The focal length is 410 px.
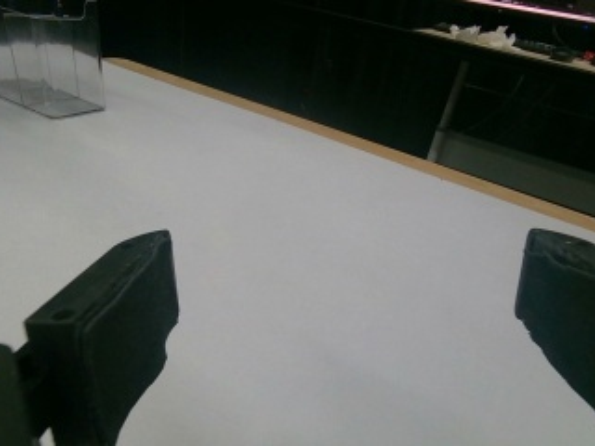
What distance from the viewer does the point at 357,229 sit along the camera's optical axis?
297 mm

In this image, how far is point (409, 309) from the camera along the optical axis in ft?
0.753

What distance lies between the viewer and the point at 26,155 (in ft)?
1.028

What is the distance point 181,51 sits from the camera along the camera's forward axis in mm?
1508

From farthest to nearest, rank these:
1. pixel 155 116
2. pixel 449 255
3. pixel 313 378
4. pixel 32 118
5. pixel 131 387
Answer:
pixel 155 116 → pixel 32 118 → pixel 449 255 → pixel 313 378 → pixel 131 387

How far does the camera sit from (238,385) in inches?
6.73

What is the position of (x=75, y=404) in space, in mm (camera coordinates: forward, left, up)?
(62, 33, -27)

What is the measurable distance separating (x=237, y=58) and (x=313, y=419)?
61.93 inches

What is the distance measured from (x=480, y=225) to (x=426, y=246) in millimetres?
74

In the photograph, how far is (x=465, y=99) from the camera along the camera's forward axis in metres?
1.596

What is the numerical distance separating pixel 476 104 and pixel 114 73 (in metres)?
1.446

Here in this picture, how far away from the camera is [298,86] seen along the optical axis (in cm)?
162.1

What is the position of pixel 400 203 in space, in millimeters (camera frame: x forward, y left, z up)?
(346, -89, 17)

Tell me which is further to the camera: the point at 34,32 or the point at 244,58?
the point at 244,58

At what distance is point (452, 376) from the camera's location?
0.193 m

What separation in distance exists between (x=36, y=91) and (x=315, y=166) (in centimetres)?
26.3

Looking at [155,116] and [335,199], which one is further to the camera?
[155,116]

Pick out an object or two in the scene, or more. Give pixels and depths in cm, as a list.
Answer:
- white table (289,231): 27.9 cm
